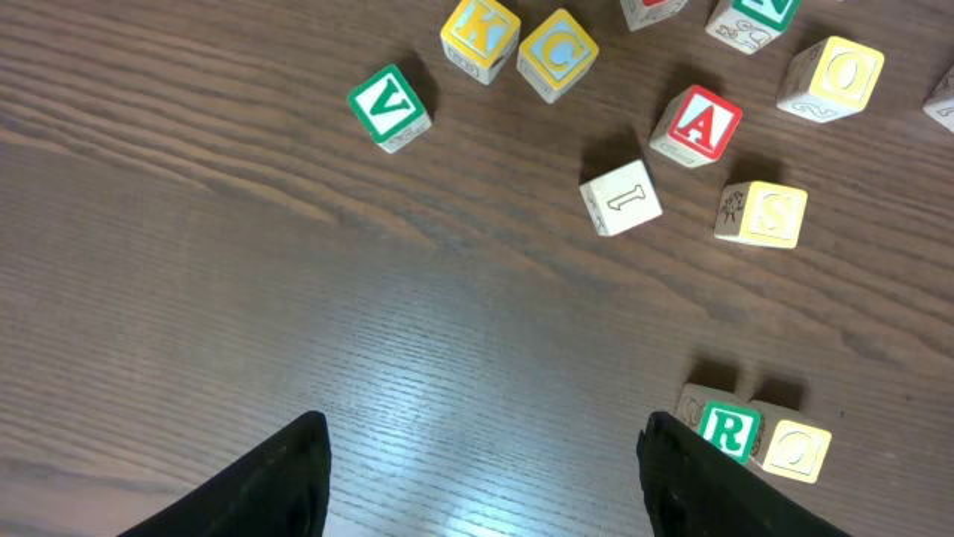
What planar move lines the claw up with the cube seen at x=558, y=49, no forward motion?
A. right by 3.9 cm, then down by 6.4 cm B. left by 3.9 cm, then up by 6.4 cm C. right by 3.9 cm, then up by 6.4 cm D. left by 3.9 cm, then down by 6.4 cm
C.
What's the distance between the gripper's fingertips and the pale block seen at x=620, y=199?
A. 17.9 cm B. 5.3 cm C. 9.7 cm
A.
How far away from the viewer does the green-edged block seen at x=731, y=422 sit?
A. 6.8 cm B. 25.4 cm C. 13.2 cm
B.
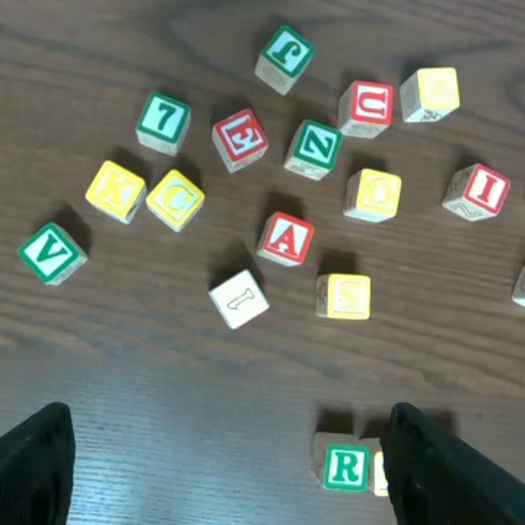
What planar move lines the claw up with the green block seen at x=346, y=471, no forward motion?
A. right by 8.2 cm, then down by 19.5 cm B. left by 8.2 cm, then up by 19.5 cm C. right by 8.2 cm, then up by 19.5 cm D. left by 8.2 cm, then down by 19.5 cm
A.
What's the distance between the gripper's fingertips and the green cube seen at x=51, y=254?
A. 24.6 cm B. 11.9 cm
A.
How far away from the viewer does the green block seen at x=346, y=471 sit?
A. 64.2 cm B. 31.9 cm
B.
